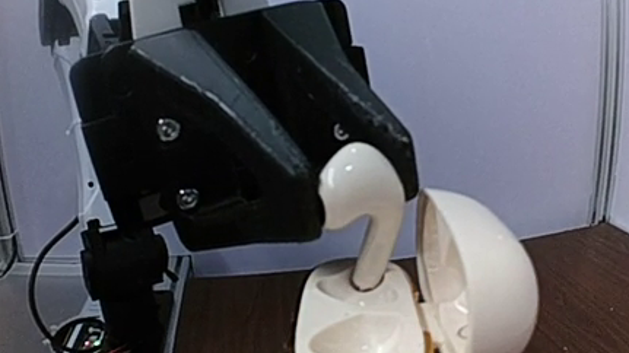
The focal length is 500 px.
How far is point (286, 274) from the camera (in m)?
0.659
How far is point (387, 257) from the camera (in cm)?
9.0
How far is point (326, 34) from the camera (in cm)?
13.5
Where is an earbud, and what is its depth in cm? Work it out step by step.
Pixel: (359, 183)
Endpoints: (352, 143), (379, 283)
Size in the image = sqrt((379 - 352)^2 + (283 - 143)^2) = 143 px
Physical size ≈ 2.7 cm
Depth = focal length * physical size / size in the image = 500 * 2.7 / 143 = 9.4 cm
